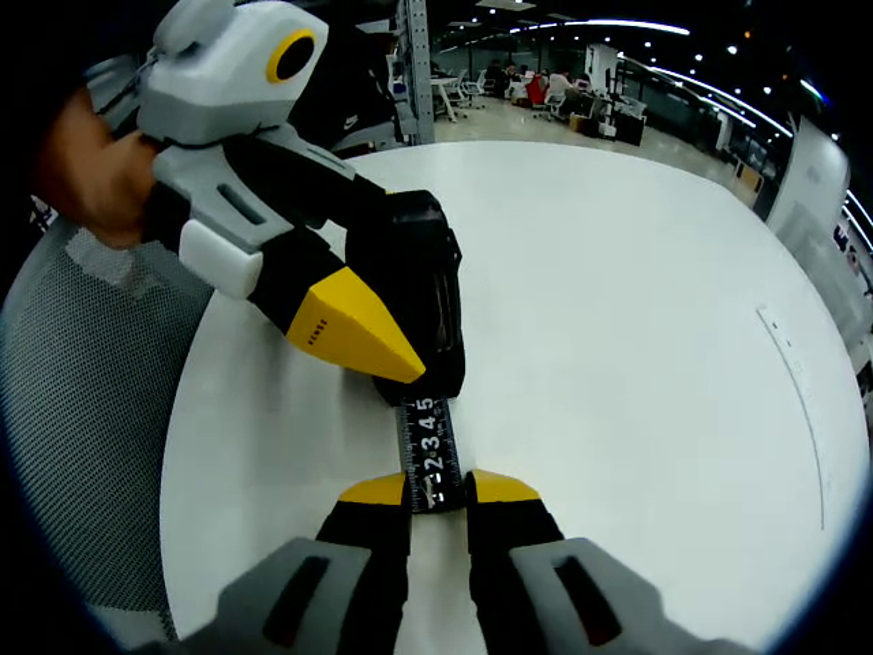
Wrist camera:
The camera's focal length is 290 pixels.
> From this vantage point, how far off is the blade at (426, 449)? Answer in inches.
4.7
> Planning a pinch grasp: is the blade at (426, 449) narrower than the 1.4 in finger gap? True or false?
true
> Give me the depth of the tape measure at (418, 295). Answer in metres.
0.109
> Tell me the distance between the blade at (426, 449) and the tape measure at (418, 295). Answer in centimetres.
6.6
